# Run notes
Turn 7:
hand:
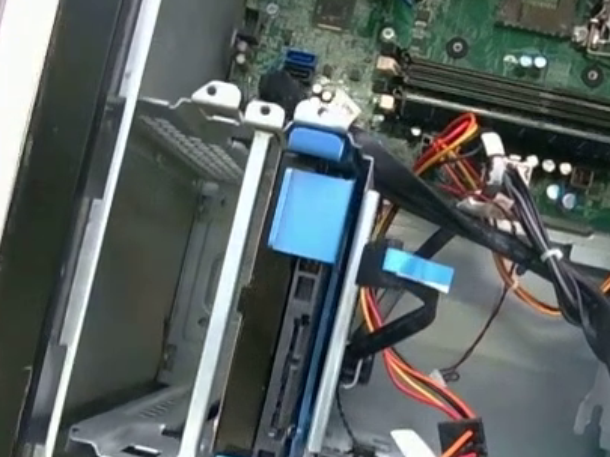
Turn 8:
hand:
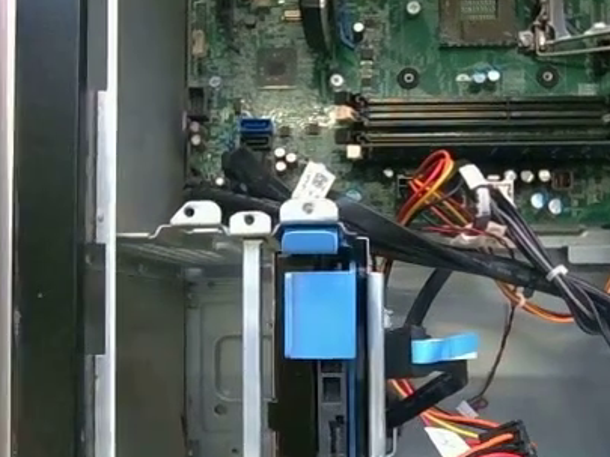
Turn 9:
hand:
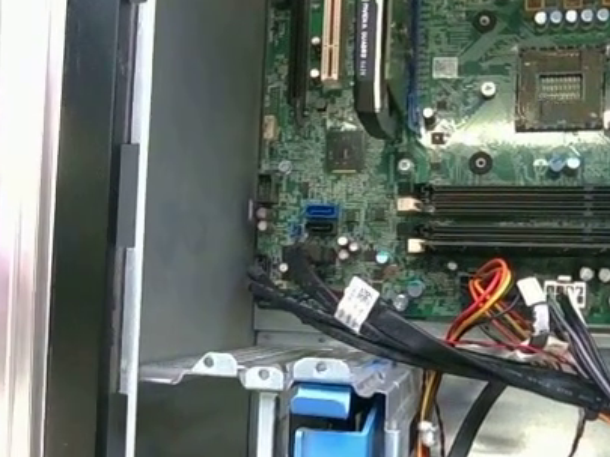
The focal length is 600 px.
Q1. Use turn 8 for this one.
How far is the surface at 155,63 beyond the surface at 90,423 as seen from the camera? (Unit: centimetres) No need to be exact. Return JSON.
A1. {"estimate_cm": 12}

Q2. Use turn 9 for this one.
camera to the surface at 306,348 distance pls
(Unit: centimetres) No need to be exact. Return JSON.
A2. {"estimate_cm": 33}

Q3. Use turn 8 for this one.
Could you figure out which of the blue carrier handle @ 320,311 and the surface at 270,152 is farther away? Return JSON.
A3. {"estimate": "surface at 270,152"}

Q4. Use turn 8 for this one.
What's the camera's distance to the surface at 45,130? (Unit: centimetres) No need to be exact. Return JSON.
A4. {"estimate_cm": 17}

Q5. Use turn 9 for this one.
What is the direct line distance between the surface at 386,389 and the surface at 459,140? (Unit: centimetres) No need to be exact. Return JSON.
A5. {"estimate_cm": 17}

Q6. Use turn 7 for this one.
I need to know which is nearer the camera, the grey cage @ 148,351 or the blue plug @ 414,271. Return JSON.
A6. {"estimate": "blue plug"}

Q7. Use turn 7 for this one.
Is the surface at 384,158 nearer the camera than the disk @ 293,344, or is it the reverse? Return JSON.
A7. {"estimate": "disk @ 293,344"}

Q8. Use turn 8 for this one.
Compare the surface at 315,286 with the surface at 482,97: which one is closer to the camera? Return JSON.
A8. {"estimate": "surface at 315,286"}

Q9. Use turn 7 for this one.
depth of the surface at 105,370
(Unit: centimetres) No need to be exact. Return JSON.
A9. {"estimate_cm": 25}

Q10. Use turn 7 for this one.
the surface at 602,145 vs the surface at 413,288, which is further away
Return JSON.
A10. {"estimate": "surface at 602,145"}

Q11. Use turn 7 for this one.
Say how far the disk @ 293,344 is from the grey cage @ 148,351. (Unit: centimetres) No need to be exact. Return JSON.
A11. {"estimate_cm": 14}

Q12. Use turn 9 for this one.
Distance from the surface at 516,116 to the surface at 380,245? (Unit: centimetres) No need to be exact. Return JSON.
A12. {"estimate_cm": 10}

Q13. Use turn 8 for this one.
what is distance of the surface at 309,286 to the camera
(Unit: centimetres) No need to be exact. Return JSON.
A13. {"estimate_cm": 18}

